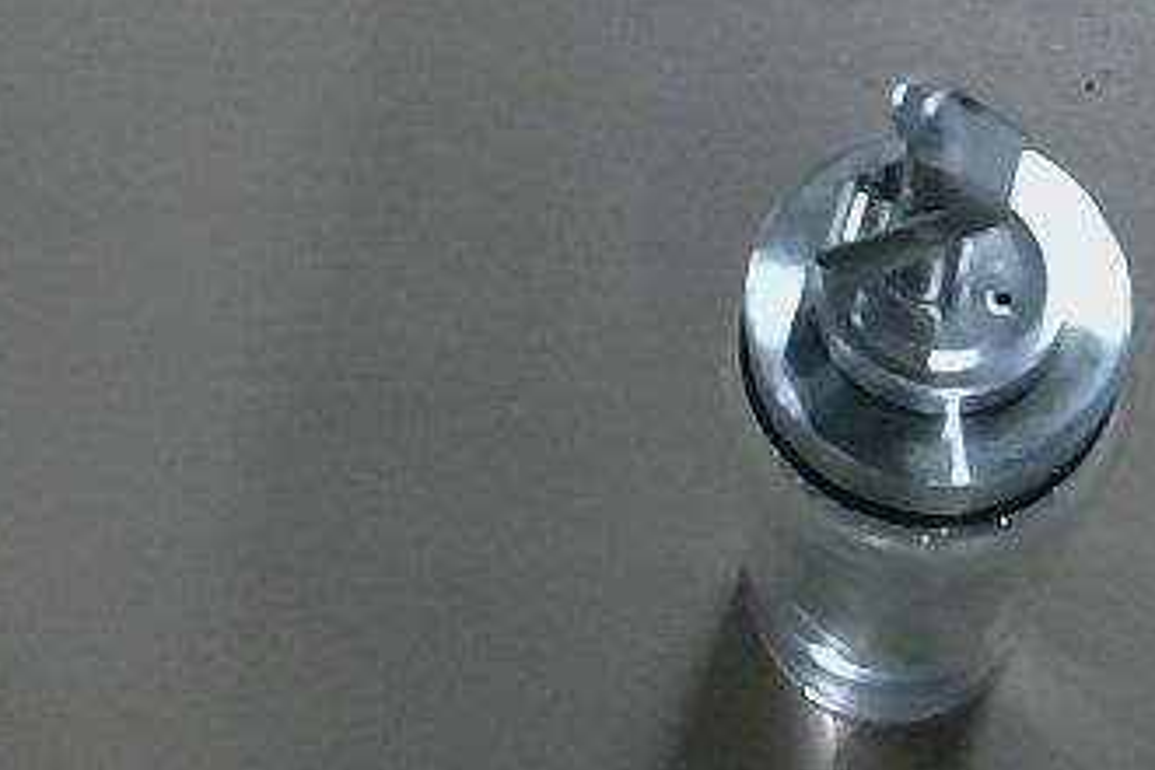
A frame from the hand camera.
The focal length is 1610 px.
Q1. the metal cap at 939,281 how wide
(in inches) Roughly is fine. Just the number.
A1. 2

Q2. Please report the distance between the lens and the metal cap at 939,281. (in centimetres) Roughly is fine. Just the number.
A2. 20

